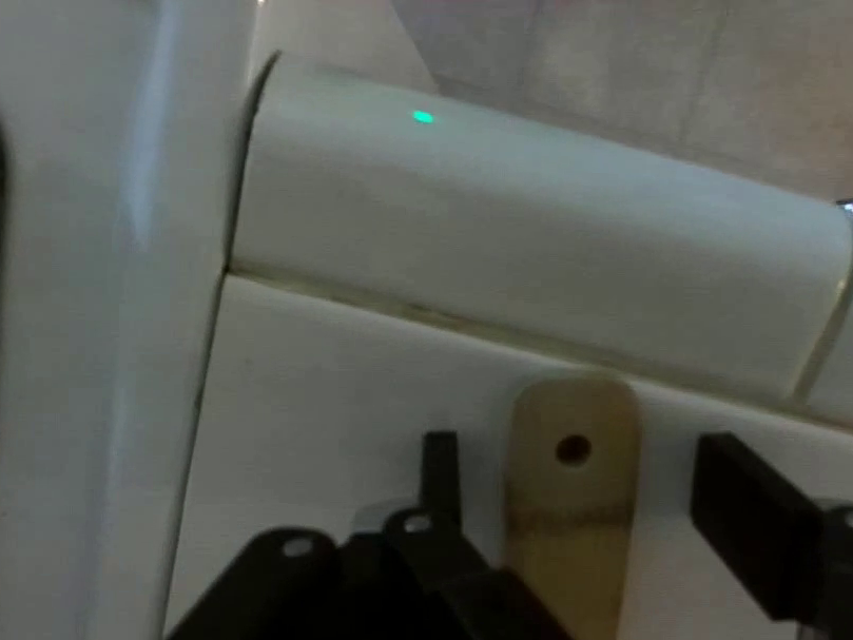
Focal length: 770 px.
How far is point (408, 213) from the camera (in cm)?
15.5
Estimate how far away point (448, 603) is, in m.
0.096
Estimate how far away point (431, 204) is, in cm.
15.4
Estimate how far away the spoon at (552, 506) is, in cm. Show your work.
True size: about 2.7 cm
Edges: (505, 502), (633, 514)
Size in the image = sqrt((633 - 505)^2 + (514 - 502)^2) = 129 px
Distance from the camera = focal length * true size / size in the image = 770 * 2.7 / 129 = 16.1 cm
